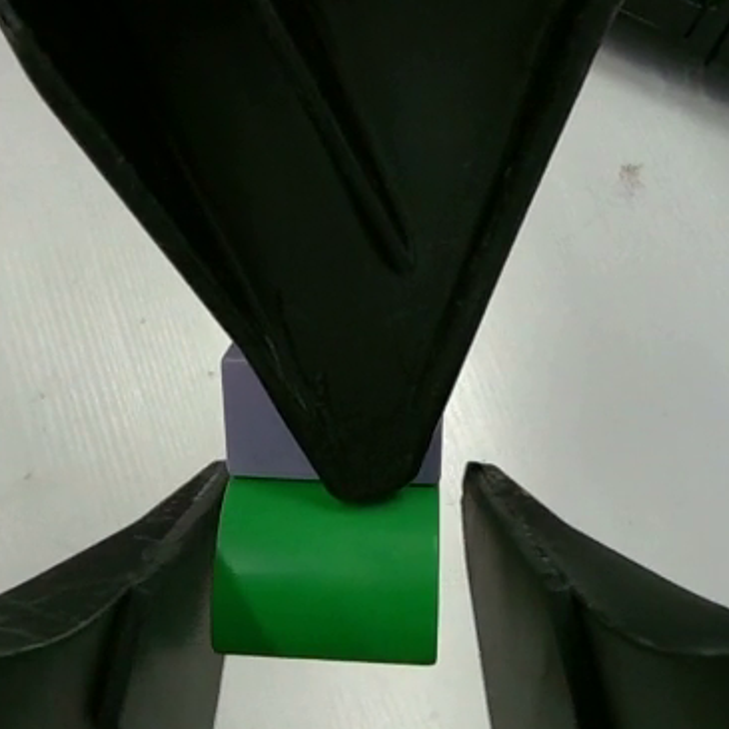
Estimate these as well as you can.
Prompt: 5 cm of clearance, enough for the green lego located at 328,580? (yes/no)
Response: yes

